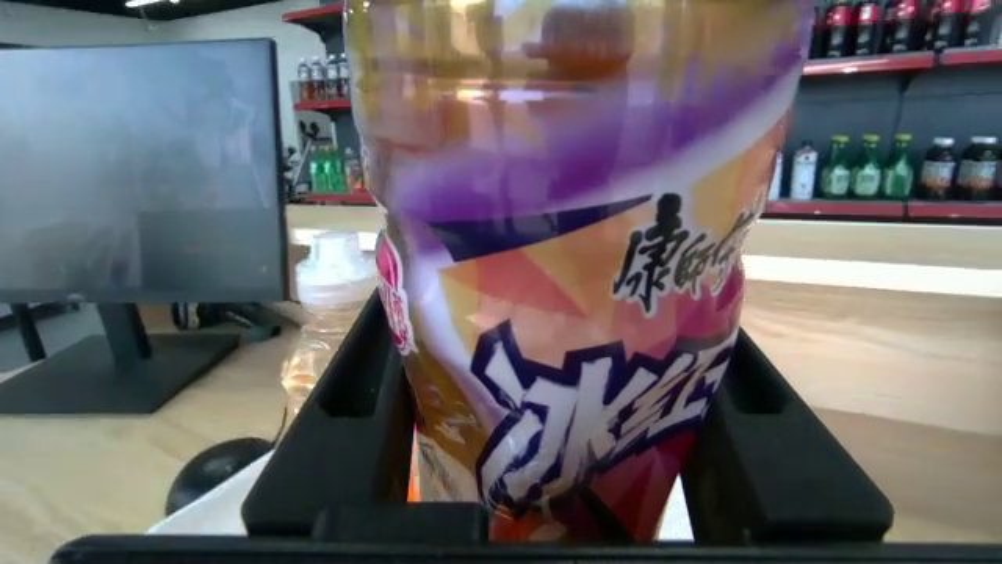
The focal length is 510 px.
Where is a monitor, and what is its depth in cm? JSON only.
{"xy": [140, 165], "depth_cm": 53.9}
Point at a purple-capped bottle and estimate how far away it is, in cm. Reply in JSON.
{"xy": [580, 267], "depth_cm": 6.1}
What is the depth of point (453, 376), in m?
0.072
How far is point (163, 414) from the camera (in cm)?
52.7
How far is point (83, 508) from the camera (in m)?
0.408
